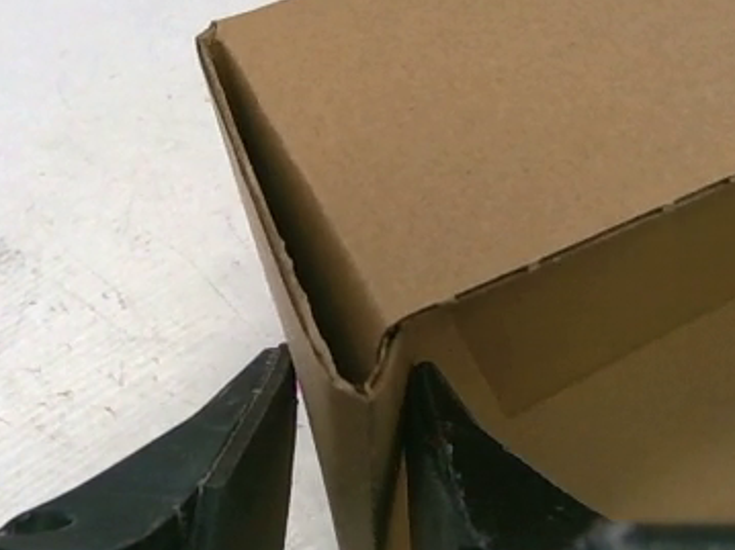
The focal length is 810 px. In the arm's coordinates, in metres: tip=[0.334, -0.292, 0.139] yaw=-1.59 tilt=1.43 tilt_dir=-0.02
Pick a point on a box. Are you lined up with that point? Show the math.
Box: at (596, 156)
Going straight down, the gripper lands at: (349, 375)
Gap right in the image ≈ 0.035 m
Gap up in the image ≈ 0.011 m
Image right, in the arm's axes = (cos(yaw), sin(yaw)) = (cos(-1.59), sin(-1.59)) = (-0.019, -1.000)
Image up, in the arm's axes = (-sin(yaw), cos(yaw)) = (1.000, -0.019)
Move = gap right × image right + gap up × image up = 0.035 × (-0.019, -1.000) + 0.011 × (1.000, -0.019) = (0.010, -0.035) m
Target = tip + move = (0.334, -0.292) + (0.010, -0.035) = (0.344, -0.327) m
Length of the move = √(0.010² + (-0.035)²) = 0.036 m
Lined up (within 0.02 m)? 0.036 ≥ 0.02, so no
